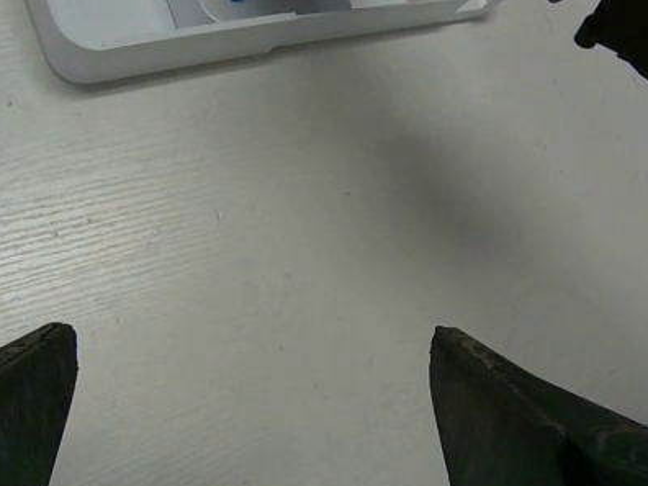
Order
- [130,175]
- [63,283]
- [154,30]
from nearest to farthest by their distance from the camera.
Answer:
[63,283] → [130,175] → [154,30]

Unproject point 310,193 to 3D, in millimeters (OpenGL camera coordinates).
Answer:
(-9, 30, -403)

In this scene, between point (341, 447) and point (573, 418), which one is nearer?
point (573, 418)

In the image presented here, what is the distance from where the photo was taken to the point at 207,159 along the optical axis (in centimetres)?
37.4

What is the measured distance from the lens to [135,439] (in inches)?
12.61

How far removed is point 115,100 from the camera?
0.354 m

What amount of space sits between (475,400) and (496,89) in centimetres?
42.7

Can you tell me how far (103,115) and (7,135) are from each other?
52 millimetres

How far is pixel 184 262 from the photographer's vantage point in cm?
35.4

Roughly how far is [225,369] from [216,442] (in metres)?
0.040

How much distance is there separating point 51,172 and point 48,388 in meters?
0.230

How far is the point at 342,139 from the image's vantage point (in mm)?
424

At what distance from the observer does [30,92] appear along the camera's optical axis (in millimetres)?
333

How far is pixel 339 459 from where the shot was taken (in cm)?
37.4

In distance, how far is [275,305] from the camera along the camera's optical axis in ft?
1.231

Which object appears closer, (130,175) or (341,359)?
(130,175)

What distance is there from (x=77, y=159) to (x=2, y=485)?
10.21 inches

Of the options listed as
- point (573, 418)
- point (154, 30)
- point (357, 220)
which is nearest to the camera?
point (573, 418)

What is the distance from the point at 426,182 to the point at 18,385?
0.366m

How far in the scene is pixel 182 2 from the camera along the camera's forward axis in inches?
14.47

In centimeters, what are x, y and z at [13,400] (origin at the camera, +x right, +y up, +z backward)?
(-5.6, -2.8, -11.0)

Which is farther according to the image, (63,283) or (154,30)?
(154,30)

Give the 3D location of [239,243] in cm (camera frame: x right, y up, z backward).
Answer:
(-5.0, 0.0, -37.3)
